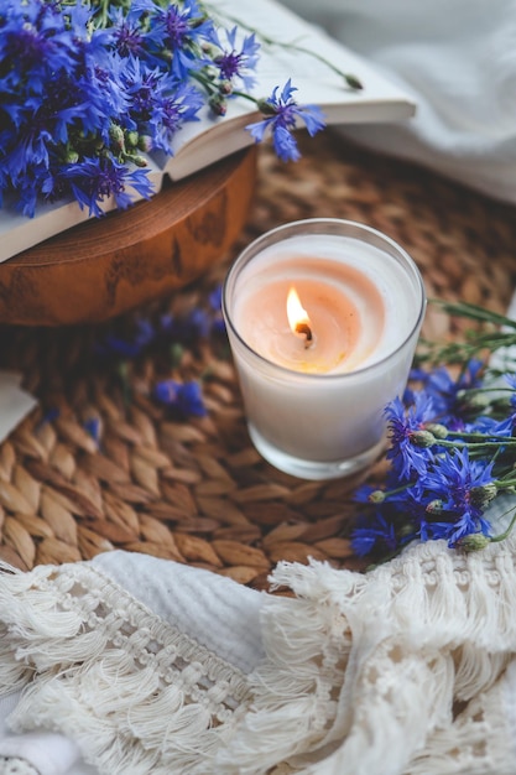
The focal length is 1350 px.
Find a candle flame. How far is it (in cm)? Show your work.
Pixel: (298, 317)
Edge pixels: (290, 290), (307, 346)
Size in the image = sqrt((307 - 290)**2 + (346 - 290)**2) = 59 px
Physical size ~ 2.4 cm
Distance from the camera = focal length * physical size / size in the image = 1350 * 2.4 / 59 = 54.9 cm
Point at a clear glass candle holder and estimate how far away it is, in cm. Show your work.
Pixel: (327, 354)
Edge pixels: (312, 478), (329, 220)
Size in the image = sqrt((329 - 312)**2 + (478 - 220)**2) = 259 px
Physical size ~ 10.7 cm
Distance from the camera = focal length * physical size / size in the image = 1350 * 10.7 / 259 = 55.8 cm
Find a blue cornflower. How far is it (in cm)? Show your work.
Pixel: (459, 490)
Edge pixels: (453, 448), (468, 534)
Size in the image = sqrt((468 - 453)**2 + (534 - 448)**2) = 87 px
Physical size ~ 3.3 cm
Distance from the camera = focal length * physical size / size in the image = 1350 * 3.3 / 87 = 51.2 cm
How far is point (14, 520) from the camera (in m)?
0.590
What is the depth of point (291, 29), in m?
0.626
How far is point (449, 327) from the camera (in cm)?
65.4
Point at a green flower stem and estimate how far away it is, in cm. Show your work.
Pixel: (300, 48)
Edge pixels: (209, 5), (363, 86)
Size in the image = sqrt((363 - 209)**2 + (86 - 5)**2) = 174 px
Physical size ~ 7.7 cm
Distance from the camera = focal length * physical size / size in the image = 1350 * 7.7 / 174 = 59.7 cm
